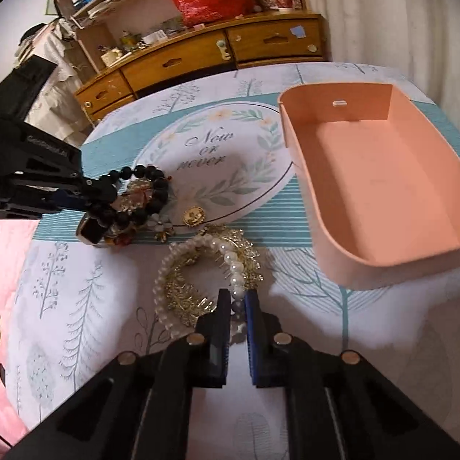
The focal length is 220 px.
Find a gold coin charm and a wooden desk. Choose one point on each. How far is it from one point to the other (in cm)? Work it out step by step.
Gold coin charm: pixel (193, 215), depth ≈ 17.7 cm
Wooden desk: pixel (199, 55), depth ≈ 63.5 cm
Difference in the image plane ≈ 68.3 cm
Depth difference = 63.5 − 17.7 = 45.8 cm
Distance = √(difference in the image plane² + depth difference²) = √(68.3² + 45.8²) = 82.2 cm
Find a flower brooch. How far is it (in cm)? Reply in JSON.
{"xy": [162, 226], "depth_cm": 18.2}
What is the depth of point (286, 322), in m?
0.125
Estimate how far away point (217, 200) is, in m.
0.184
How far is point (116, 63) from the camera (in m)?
0.694
